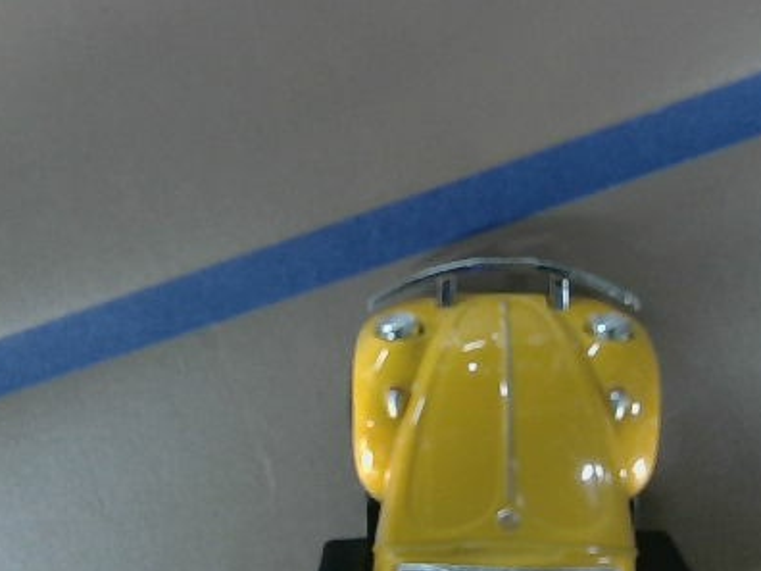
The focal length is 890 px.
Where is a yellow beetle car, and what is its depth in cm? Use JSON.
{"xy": [508, 397], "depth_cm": 13.0}
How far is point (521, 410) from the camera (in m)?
0.129
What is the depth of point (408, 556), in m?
0.123
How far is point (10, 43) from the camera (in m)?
0.163
